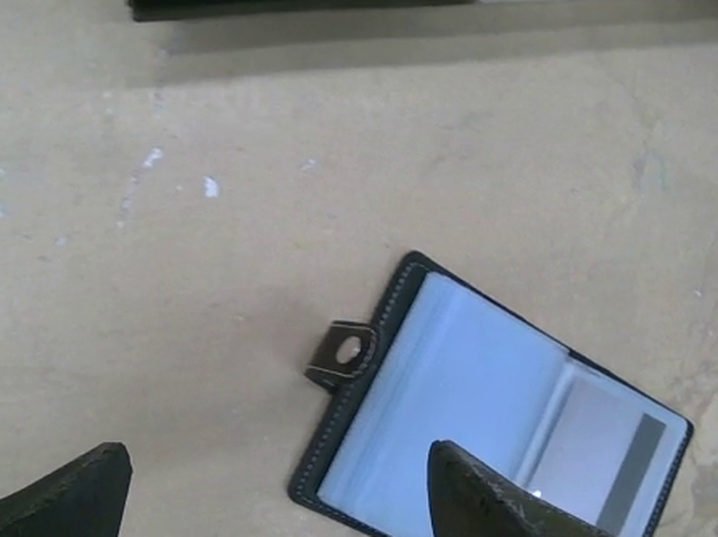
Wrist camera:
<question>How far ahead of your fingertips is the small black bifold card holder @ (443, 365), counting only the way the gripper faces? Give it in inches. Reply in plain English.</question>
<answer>About 2.9 inches along the axis.</answer>
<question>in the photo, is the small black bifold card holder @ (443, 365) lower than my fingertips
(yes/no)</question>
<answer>No.</answer>
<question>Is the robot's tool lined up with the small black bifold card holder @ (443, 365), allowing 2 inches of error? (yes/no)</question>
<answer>No</answer>
